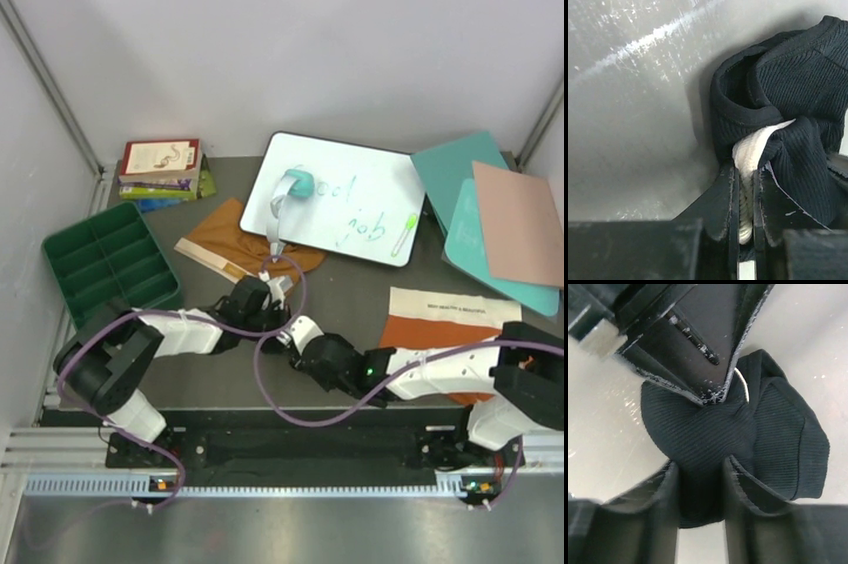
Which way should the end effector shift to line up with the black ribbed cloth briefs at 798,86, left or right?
Right
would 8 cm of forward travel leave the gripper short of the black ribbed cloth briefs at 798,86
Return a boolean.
False
